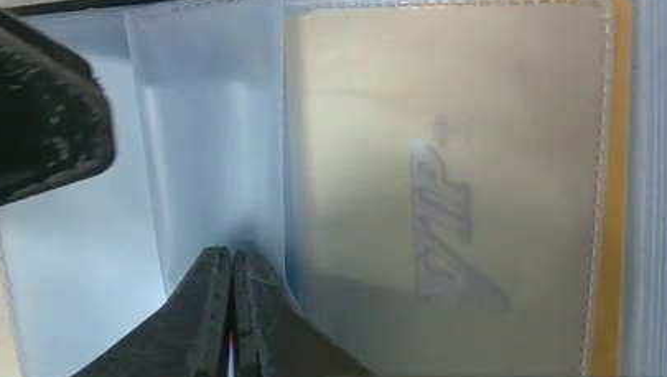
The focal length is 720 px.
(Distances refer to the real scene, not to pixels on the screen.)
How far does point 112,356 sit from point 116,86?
7.3cm

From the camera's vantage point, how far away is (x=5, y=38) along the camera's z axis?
90 millimetres

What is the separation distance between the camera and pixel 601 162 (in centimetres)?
11.2

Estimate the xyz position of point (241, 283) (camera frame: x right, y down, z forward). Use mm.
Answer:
(-16, 16, 120)

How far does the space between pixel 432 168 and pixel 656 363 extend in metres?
0.046

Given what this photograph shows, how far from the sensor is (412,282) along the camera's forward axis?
13.1 cm

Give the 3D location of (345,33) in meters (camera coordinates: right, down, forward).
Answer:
(0.002, -0.026, 0.123)

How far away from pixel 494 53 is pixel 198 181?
6.3cm

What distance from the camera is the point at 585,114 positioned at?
11.1 centimetres

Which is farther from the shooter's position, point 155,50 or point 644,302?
point 155,50

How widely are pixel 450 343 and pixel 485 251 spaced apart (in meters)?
0.019

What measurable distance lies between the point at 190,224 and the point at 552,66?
0.247 ft

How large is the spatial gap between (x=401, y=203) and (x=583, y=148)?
31mm

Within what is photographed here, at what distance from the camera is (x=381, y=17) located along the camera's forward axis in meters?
0.120

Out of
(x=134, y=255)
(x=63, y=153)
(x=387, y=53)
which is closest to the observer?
(x=63, y=153)

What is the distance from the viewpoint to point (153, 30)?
137 mm

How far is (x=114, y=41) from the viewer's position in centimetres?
14.1

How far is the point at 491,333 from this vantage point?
127 mm

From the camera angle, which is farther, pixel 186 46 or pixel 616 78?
pixel 186 46

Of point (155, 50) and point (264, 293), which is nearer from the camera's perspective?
point (264, 293)

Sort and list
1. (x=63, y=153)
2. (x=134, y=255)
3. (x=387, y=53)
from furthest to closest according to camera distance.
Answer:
(x=134, y=255) → (x=387, y=53) → (x=63, y=153)

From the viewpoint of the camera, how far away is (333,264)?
0.450 ft

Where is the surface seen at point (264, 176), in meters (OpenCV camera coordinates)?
(-0.014, -0.002, 0.138)
